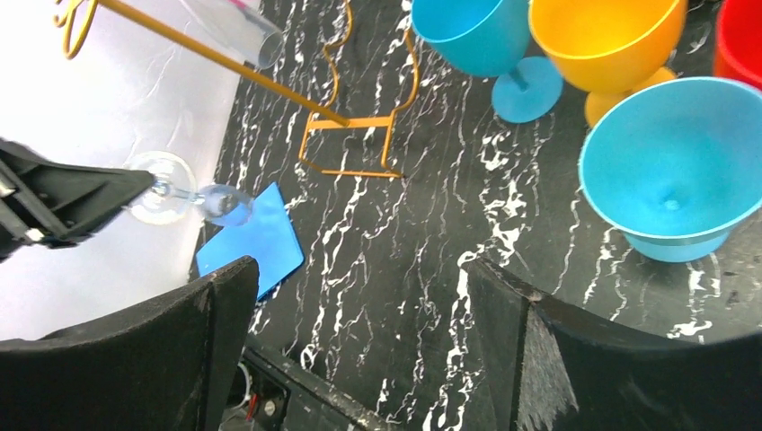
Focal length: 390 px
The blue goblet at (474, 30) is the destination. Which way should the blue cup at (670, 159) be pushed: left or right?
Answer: left
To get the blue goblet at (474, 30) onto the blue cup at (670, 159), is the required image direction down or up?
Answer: down
